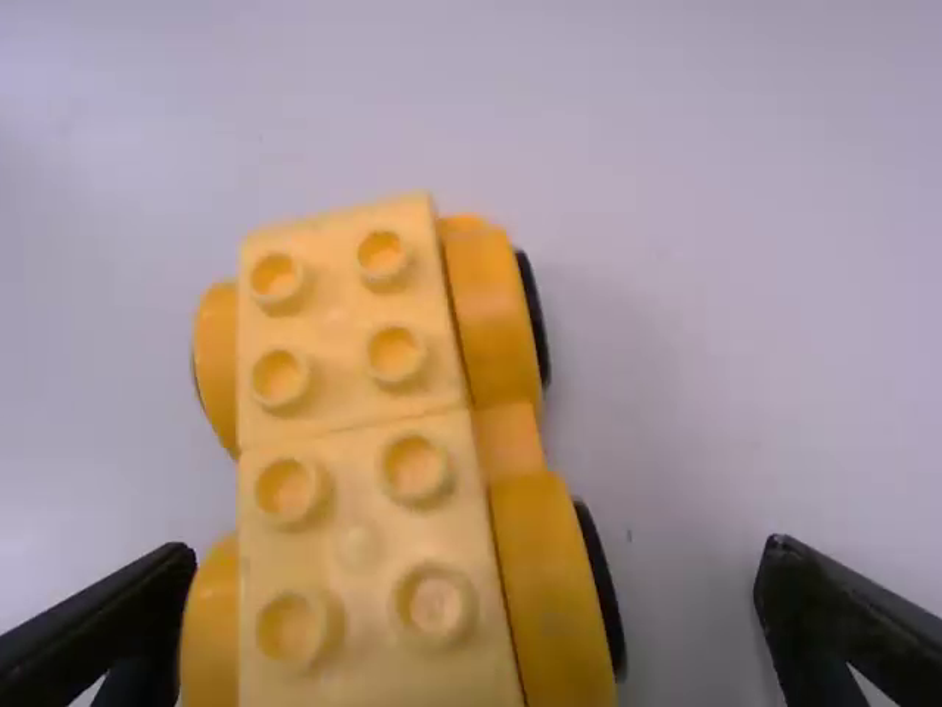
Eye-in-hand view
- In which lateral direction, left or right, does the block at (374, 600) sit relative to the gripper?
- The answer is left.
